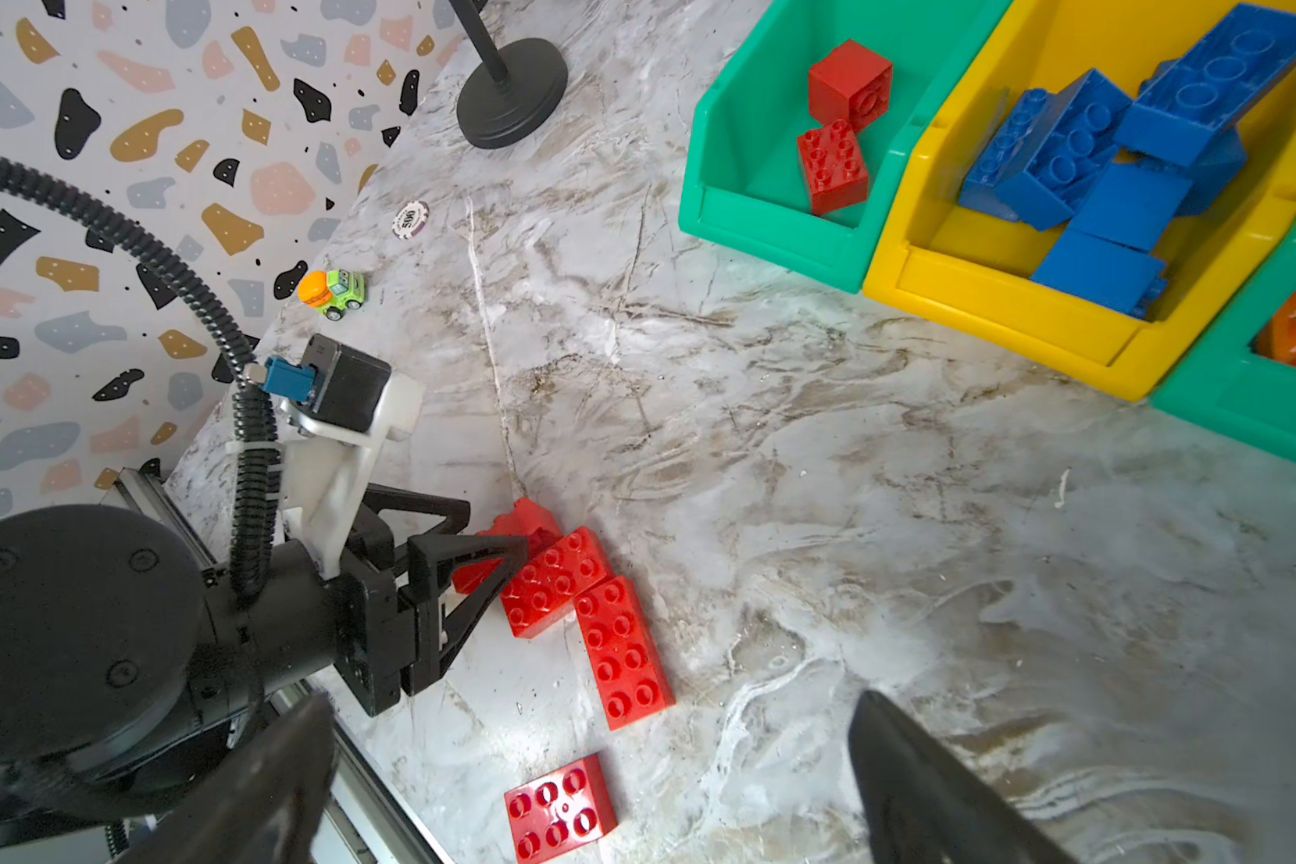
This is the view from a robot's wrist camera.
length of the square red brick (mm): 52
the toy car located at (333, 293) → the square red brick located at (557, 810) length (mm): 417
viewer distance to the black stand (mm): 477
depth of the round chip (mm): 500
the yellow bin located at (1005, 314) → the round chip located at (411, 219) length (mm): 466
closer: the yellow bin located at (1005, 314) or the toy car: yellow bin
